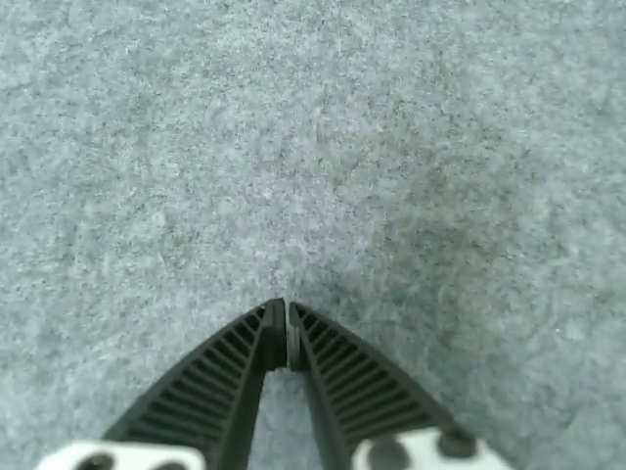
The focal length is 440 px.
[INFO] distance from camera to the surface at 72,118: 19 centimetres
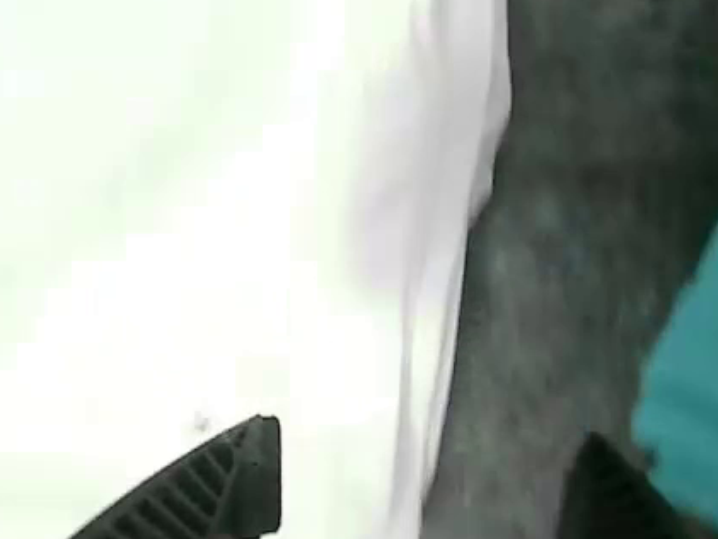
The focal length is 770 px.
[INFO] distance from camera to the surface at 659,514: 10 centimetres
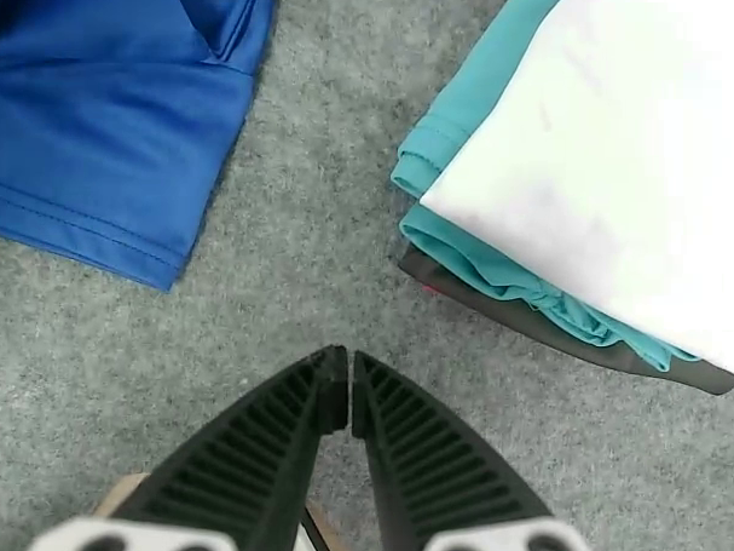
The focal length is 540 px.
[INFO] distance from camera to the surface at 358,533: 26 centimetres
